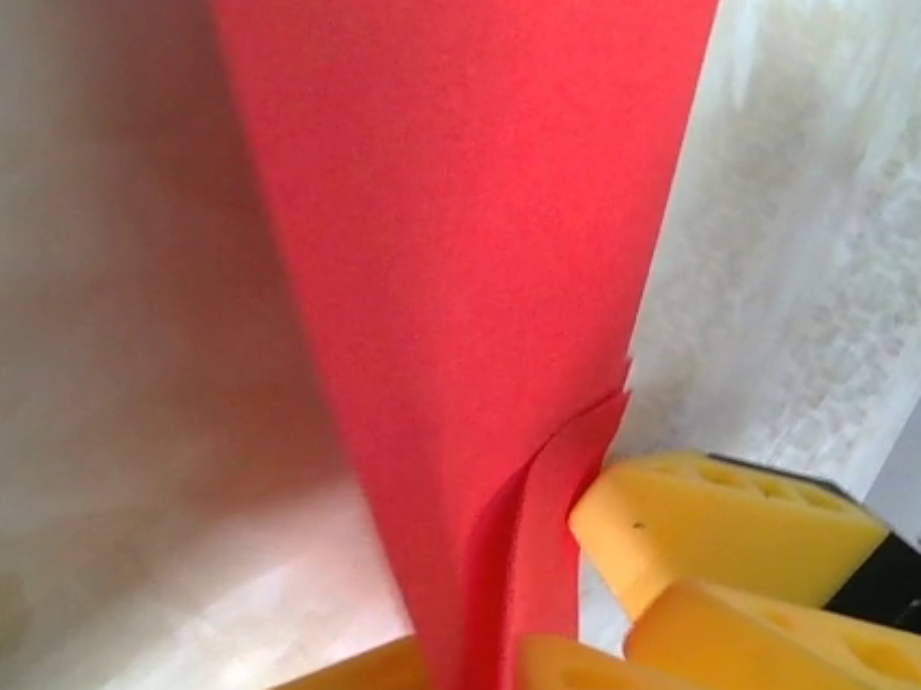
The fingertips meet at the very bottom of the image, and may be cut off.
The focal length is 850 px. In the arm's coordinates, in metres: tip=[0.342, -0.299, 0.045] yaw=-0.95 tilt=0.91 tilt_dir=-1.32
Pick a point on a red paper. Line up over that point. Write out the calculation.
Red paper: pixel (462, 20)
Where the gripper would land: (318, 534)
Offset right in the picture ≈ 0.023 m
Offset up in the picture ≈ 0.060 m
Picture right, in the arm's axes = (cos(yaw), sin(yaw)) = (cos(-0.95), sin(-0.95)) = (0.582, -0.813)
Picture up, in the arm's axes = (-sin(yaw), cos(yaw)) = (0.813, 0.582)
Move = offset right × picture right + offset up × picture up = 0.023 × (0.582, -0.813) + 0.060 × (0.813, 0.582) = (0.062, 0.016) m
New position = tip + move = (0.342, -0.299) + (0.062, 0.016) = (0.404, -0.283) m
Distance to move = √(0.062² + 0.016²) = 0.064 m
Lined up to begin with (within 0.02 m)? 0.064 ≥ 0.02, so no
